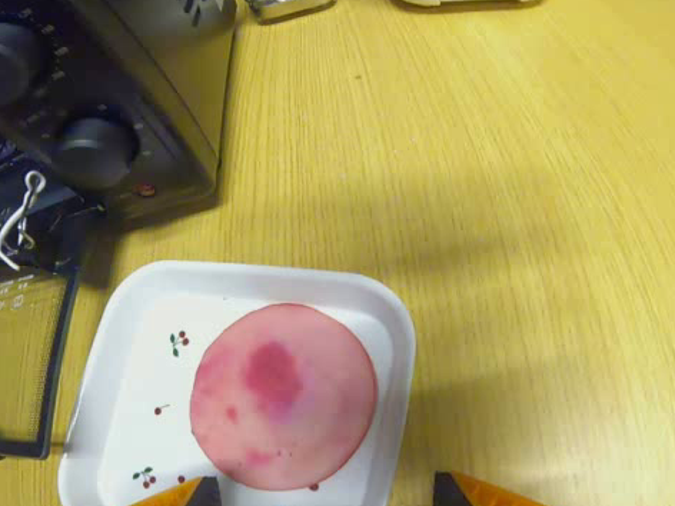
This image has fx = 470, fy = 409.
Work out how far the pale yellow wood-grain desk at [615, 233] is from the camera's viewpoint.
Approximately 7.5 inches
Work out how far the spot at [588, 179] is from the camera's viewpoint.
Approximately 8.3 inches
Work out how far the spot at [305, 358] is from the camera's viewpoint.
Approximately 7.8 inches
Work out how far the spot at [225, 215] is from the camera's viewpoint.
Approximately 9.9 inches
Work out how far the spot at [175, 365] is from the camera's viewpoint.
Approximately 8.4 inches
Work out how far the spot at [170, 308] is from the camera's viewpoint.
Approximately 9.0 inches
